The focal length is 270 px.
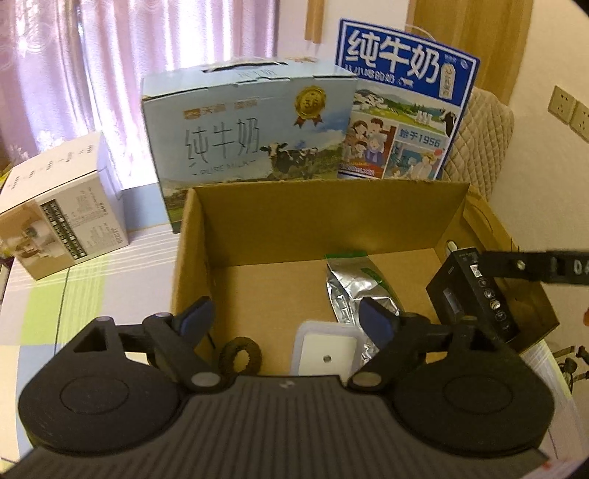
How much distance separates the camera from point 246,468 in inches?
1.35

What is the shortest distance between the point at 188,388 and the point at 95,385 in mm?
25

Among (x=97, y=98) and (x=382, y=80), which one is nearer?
(x=382, y=80)

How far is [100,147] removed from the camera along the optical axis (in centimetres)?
29.0

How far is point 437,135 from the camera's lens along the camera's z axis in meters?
0.385

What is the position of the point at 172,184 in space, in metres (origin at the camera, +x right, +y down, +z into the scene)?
(-0.139, -0.061, 0.308)

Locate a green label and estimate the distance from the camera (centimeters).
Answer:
[375,276], 29.2 centimeters

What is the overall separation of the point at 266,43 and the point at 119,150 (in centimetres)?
83.0

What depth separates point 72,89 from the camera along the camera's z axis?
0.769 m

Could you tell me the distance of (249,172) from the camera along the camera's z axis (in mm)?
351

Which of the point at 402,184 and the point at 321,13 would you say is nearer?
the point at 402,184

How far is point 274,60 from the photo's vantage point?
0.327 meters

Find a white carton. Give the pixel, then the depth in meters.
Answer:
[63,210], 0.249 meters

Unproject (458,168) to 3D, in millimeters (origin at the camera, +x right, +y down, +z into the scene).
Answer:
(421, -161, 566)

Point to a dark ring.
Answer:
(240, 356)

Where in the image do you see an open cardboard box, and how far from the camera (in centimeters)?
(324, 217), 29.3 centimeters

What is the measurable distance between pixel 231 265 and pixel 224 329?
3.29 inches

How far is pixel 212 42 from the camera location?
90.9 centimetres

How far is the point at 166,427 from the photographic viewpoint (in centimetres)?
4.1

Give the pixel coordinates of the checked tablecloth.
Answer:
[44,310]

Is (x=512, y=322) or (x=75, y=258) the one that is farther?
(x=75, y=258)

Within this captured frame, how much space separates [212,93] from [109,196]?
18.1cm
